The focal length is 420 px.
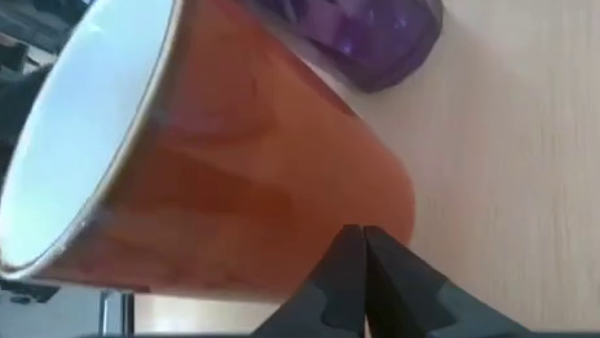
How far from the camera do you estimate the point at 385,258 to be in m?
0.085

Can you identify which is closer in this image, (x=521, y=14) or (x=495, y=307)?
(x=495, y=307)

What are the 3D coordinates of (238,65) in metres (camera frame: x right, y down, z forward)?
(-0.015, -0.025, 0.104)

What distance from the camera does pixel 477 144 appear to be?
0.521 feet

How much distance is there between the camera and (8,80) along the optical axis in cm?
22.8

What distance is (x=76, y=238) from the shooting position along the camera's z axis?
0.094 meters

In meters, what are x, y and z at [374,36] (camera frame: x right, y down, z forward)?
(0.032, -0.057, 0.181)

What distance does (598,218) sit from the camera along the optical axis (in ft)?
0.398

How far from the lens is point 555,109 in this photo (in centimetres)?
14.3

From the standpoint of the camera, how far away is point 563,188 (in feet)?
0.431

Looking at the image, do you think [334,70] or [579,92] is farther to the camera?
[334,70]

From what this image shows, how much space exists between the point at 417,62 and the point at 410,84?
0.44 inches

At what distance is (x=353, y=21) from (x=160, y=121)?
0.108 meters

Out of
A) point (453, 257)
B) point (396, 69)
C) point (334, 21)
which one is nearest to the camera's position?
point (453, 257)

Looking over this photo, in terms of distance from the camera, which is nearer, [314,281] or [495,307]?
[314,281]

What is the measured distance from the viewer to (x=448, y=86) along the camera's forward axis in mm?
179

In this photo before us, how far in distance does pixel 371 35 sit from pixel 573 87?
0.081 metres

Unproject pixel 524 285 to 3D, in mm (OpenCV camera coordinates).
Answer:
(71, 37, 128)

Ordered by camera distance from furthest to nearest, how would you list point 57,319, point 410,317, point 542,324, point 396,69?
point 57,319, point 396,69, point 542,324, point 410,317

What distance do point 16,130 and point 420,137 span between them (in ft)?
0.661

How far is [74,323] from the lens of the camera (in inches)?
109.12

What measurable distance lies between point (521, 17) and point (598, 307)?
11.4 cm

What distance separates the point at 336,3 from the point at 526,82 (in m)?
0.079
